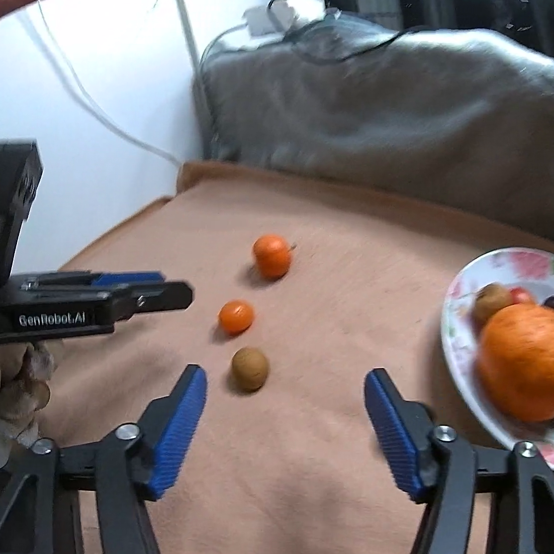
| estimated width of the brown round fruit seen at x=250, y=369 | 1.0 inches |
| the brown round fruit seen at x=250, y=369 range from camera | 7.3 inches |
